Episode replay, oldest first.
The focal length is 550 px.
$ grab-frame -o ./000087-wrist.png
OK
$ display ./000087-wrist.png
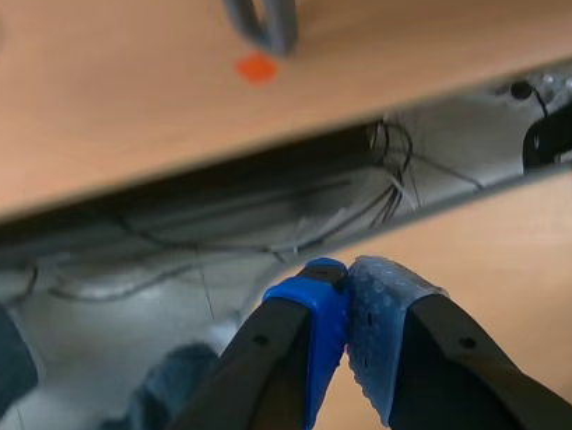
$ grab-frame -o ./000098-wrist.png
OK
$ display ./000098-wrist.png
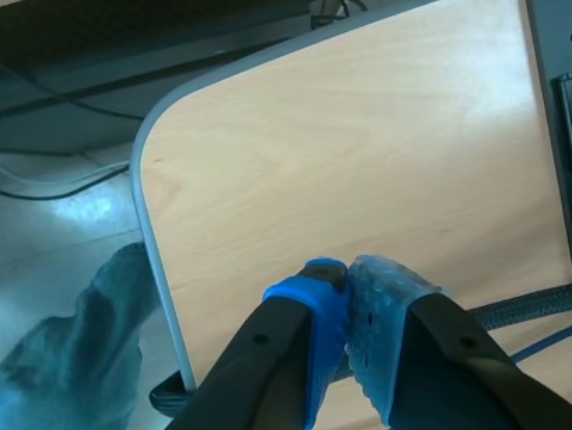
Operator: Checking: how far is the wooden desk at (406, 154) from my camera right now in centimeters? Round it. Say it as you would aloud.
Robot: Thirty-two centimetres
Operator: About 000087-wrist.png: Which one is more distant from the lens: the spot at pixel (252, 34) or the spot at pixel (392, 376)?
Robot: The spot at pixel (252, 34)
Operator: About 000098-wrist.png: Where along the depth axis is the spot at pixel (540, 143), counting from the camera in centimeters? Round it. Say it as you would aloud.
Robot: Thirty-two centimetres
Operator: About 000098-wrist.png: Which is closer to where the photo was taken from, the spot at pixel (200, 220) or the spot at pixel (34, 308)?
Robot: The spot at pixel (200, 220)
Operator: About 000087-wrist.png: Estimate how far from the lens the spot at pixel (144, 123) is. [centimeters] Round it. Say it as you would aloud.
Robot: Thirty-nine centimetres
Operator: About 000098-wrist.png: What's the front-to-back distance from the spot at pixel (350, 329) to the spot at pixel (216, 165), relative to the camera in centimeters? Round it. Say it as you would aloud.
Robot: Twenty centimetres
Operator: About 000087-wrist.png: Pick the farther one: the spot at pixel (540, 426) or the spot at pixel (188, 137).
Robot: The spot at pixel (188, 137)
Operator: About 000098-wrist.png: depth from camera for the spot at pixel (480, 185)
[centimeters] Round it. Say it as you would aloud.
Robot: Thirty-two centimetres
